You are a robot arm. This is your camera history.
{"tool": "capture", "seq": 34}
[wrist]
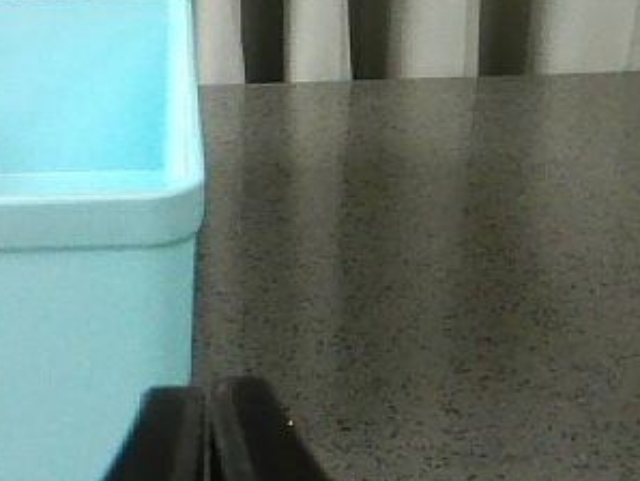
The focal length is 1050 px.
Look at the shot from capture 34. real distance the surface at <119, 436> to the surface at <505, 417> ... 137 mm.
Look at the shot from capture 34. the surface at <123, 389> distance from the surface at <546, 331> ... 194 mm.
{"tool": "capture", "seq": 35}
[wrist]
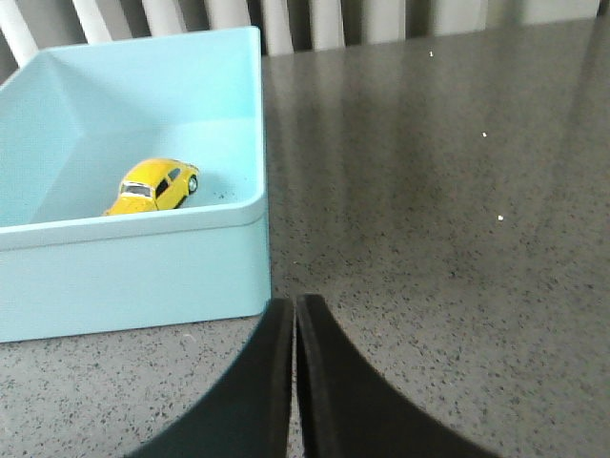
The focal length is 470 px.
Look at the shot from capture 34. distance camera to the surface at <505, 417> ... 365 mm.
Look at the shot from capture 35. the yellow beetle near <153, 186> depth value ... 394 mm.
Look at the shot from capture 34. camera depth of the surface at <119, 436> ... 297 mm.
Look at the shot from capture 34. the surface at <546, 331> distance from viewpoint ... 422 mm.
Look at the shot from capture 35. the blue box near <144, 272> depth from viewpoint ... 282 mm.
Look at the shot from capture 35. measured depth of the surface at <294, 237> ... 388 mm.
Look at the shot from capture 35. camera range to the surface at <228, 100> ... 546 mm.
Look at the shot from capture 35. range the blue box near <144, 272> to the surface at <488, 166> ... 325 mm.
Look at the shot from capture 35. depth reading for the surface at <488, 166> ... 445 mm.
